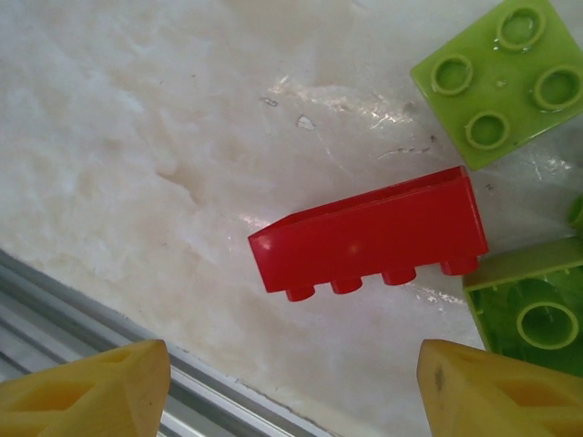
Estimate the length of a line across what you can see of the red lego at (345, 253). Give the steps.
Physical span ≈ 6.2 cm
Edges: (262, 277), (480, 215)
Span in pixels = √((480 − 262)² + (277 − 215)²) = 227 px
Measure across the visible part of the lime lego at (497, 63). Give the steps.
Physical span ≈ 3.1 cm
Edges: (472, 24), (541, 133)
Span in pixels = √((541 − 472)² + (133 − 24)²) = 129 px
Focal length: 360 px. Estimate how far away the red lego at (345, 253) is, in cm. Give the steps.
Depth = focal length × physical span / span in pixels = 360 × 6.2 / 227 = 9.8 cm
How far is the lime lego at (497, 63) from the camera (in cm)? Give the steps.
Depth = focal length × physical span / span in pixels = 360 × 3.1 / 129 = 8.7 cm
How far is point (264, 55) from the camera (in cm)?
12.7
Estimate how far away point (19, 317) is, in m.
0.23
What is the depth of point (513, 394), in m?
0.07
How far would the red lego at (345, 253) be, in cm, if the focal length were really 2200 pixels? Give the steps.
Depth = focal length × physical span / span in pixels = 2200 × 6.2 / 227 = 60.1 cm
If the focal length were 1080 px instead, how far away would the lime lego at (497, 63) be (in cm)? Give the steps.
Depth = focal length × physical span / span in pixels = 1080 × 3.1 / 129 = 26.0 cm
